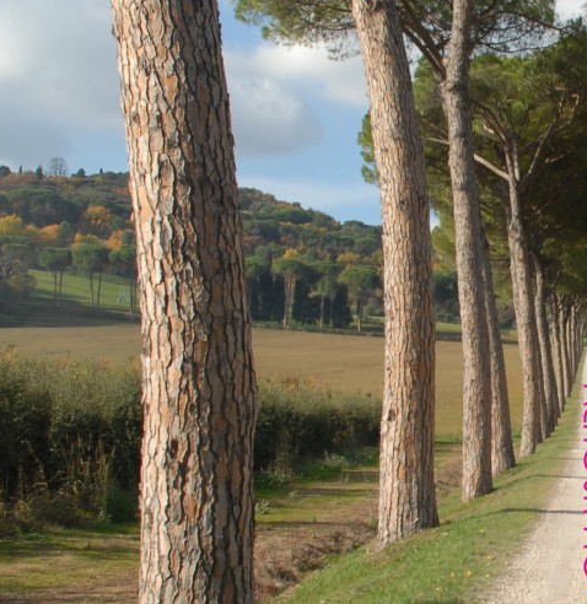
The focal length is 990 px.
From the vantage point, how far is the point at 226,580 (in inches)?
219

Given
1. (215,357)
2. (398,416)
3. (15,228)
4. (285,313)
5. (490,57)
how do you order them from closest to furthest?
(215,357) → (398,416) → (490,57) → (15,228) → (285,313)

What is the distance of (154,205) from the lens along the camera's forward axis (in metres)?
5.50

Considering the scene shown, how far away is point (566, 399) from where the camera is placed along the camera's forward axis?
2238 inches

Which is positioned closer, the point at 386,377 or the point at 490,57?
the point at 386,377

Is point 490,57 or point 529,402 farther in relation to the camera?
point 529,402

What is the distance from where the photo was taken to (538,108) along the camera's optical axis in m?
24.1

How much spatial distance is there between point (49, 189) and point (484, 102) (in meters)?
49.9

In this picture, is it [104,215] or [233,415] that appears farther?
[104,215]

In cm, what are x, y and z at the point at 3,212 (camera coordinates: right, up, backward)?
(-1601, 490, -5509)

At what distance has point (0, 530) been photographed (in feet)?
45.4

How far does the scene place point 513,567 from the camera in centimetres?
794

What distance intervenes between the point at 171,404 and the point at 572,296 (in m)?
52.9

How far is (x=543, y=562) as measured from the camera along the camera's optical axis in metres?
8.20

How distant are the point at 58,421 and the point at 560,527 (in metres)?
9.81

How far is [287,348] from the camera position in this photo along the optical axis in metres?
60.1

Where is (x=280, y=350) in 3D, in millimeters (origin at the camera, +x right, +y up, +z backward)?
(-747, -2916, -58910)

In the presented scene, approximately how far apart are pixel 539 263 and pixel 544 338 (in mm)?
2801

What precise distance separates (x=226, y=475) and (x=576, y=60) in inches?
730

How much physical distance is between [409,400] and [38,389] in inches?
355

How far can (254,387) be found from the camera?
232 inches

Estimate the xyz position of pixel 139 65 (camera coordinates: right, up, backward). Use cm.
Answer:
(-85, 131, -554)

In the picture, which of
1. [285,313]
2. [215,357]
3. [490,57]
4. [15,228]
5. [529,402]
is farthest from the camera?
[285,313]
